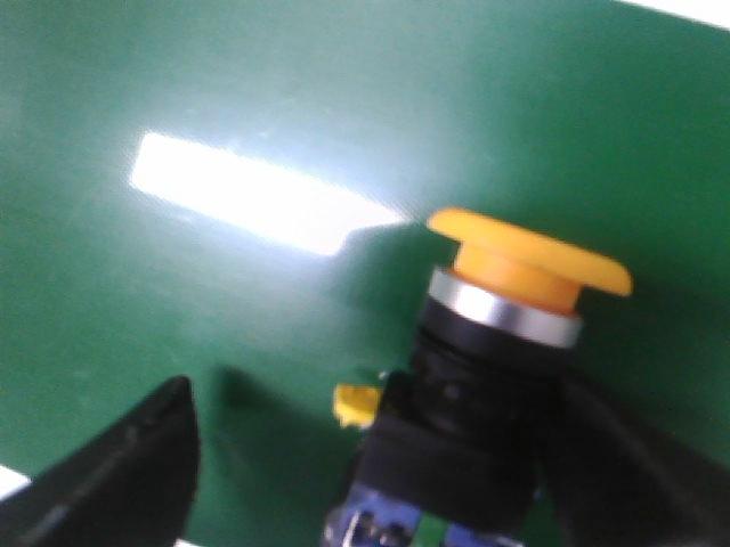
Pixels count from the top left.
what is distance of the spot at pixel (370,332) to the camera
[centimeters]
12.9 centimeters.

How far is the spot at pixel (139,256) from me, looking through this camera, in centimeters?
13.5 centimeters.

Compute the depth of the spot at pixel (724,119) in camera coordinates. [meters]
0.119 meters.

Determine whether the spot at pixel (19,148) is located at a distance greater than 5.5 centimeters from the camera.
Yes.

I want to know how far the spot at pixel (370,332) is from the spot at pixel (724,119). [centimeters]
8.8 centimeters.

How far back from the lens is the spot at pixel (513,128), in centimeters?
12.5 centimeters.

